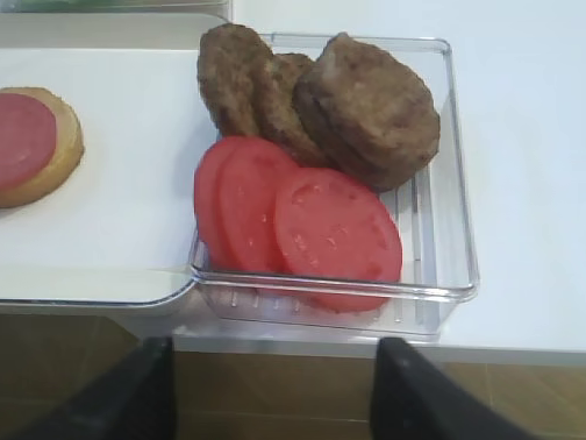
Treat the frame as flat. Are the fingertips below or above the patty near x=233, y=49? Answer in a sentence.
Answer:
The fingertips appear below the patty near x=233, y=49 in the frame.
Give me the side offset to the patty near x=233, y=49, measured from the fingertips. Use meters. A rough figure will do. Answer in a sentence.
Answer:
The arm's lateral step to align the jaws with the patty near x=233, y=49 is 0.02 meters left.
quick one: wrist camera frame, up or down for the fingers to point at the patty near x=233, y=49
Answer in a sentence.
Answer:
In my own camera frame, to point at the patty near x=233, y=49 I have to go up.
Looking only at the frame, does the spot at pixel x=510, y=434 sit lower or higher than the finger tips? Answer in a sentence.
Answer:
The spot at pixel x=510, y=434 is lower in the frame.
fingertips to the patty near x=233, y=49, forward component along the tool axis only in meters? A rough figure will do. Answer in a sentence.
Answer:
The along-axis distance from the fingertips to the patty near x=233, y=49 works out to 0.24 meters.
